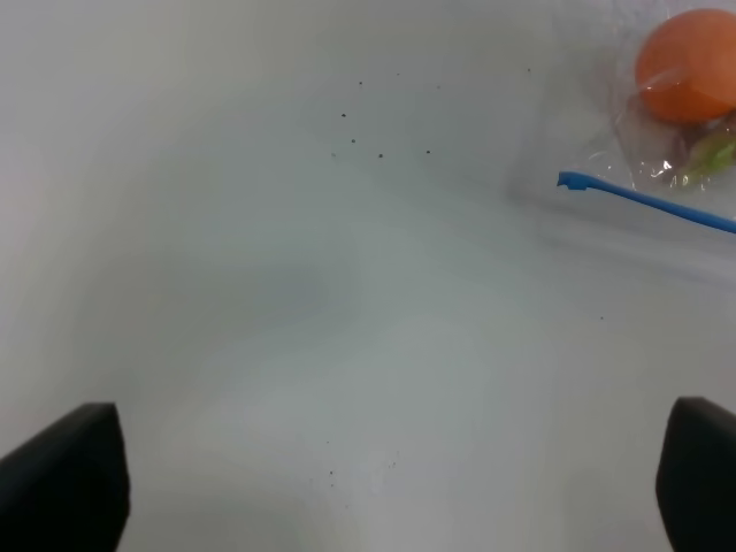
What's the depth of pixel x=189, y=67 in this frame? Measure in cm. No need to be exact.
Around 47 cm
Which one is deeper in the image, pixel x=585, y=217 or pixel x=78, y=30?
Pixel x=78, y=30
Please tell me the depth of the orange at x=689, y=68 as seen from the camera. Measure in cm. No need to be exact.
Around 40 cm
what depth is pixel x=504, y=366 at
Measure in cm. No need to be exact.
Around 39 cm
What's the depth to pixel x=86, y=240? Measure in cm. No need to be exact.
Around 43 cm
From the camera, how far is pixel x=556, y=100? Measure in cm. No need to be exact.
Around 46 cm
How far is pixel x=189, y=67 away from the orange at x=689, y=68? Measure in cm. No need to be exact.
Around 31 cm
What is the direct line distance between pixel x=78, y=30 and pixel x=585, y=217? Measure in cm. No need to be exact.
Around 36 cm
